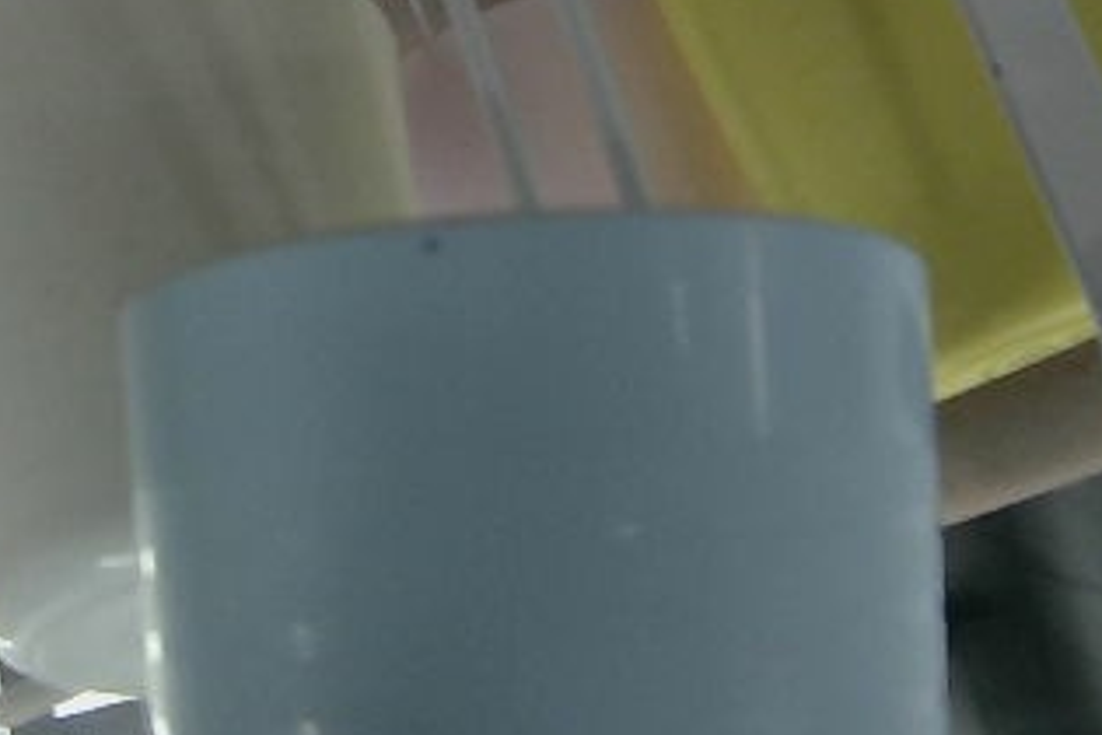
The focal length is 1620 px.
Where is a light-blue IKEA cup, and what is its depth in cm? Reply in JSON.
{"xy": [537, 516], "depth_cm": 11.4}
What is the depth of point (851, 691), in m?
0.120
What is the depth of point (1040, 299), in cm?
19.5
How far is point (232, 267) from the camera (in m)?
0.126
